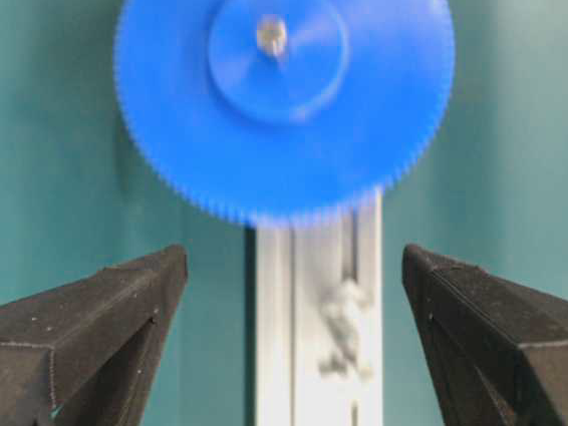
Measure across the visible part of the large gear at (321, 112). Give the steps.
Physical span: about 14.5 cm
Opposite edges: (123, 112), (443, 112)
Span in the image = 443 - 123 = 320 px
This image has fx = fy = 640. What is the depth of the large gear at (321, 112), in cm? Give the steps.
Distance from the camera = focal length * physical span / span in the image = 640 * 14.5 / 320 = 29.0 cm
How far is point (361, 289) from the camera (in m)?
0.306
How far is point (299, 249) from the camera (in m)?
0.315
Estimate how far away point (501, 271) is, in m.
0.321
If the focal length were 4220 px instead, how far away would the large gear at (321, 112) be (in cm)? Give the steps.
Distance from the camera = focal length * physical span / span in the image = 4220 * 14.5 / 320 = 191.2 cm
